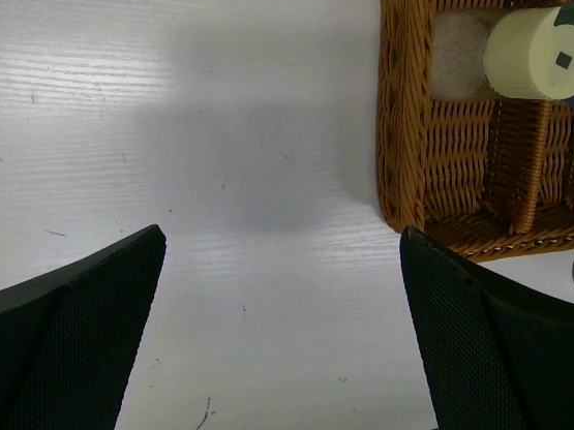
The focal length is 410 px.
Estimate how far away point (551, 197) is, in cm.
35.9
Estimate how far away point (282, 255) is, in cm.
31.8
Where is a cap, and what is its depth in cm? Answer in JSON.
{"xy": [545, 52], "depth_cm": 19.7}
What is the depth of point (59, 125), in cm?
25.5
